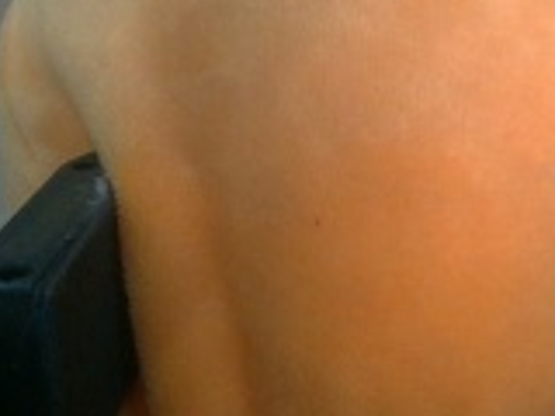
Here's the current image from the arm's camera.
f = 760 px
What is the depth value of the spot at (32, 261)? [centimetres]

I'd say 7.6 centimetres.

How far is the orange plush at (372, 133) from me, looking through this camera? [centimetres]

The camera is 8.1 centimetres from the orange plush at (372, 133).

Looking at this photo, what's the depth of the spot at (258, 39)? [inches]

Estimated at 3.3 inches.

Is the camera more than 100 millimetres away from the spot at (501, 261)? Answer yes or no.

No

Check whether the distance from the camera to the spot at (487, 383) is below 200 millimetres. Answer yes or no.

Yes

